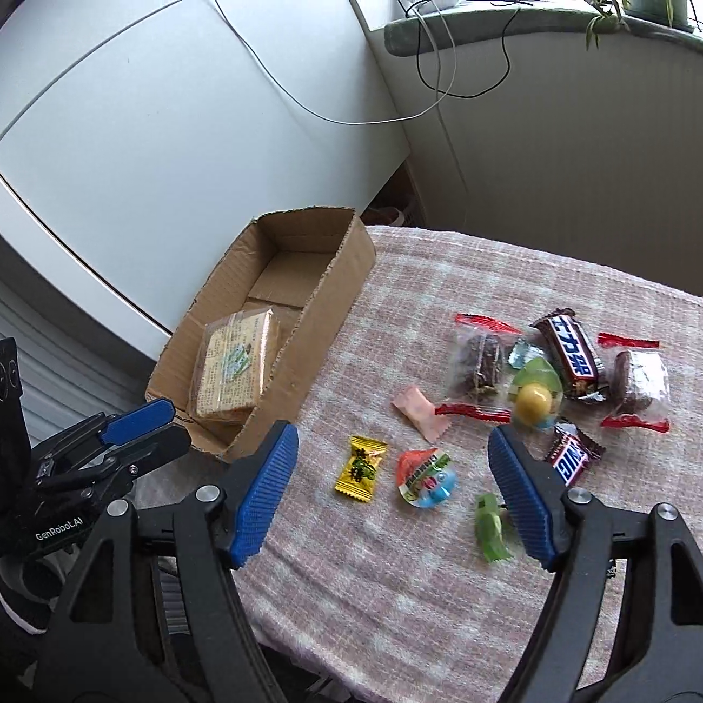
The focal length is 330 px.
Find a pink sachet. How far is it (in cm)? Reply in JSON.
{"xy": [410, 401], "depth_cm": 25.4}
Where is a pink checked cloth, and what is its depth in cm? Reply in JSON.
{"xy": [383, 594], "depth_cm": 18.6}
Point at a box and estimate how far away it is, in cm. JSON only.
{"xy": [307, 262], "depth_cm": 38.3}
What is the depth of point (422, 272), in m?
0.320
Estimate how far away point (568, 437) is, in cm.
19.6
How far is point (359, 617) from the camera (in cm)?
17.9
